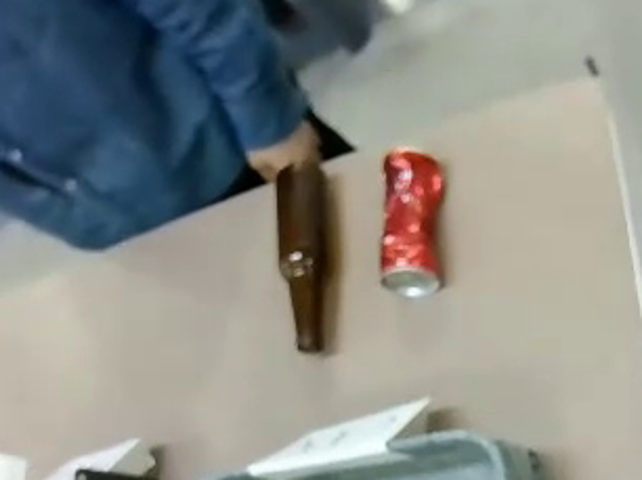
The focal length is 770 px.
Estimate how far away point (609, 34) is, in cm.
170.1
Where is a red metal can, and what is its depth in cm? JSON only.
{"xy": [416, 179], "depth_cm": 68.0}
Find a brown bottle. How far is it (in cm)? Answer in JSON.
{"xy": [303, 223], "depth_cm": 71.8}
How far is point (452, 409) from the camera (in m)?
0.639
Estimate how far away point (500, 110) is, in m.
0.699
